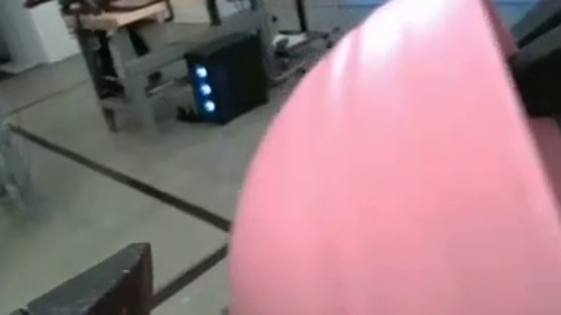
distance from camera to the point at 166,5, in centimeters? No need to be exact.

302 centimeters

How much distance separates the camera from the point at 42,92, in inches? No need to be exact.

183 inches

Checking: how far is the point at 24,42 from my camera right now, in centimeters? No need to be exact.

509 centimeters

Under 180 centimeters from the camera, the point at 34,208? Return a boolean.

false

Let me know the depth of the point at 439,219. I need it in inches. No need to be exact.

3 inches

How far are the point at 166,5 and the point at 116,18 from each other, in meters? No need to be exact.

0.31 meters

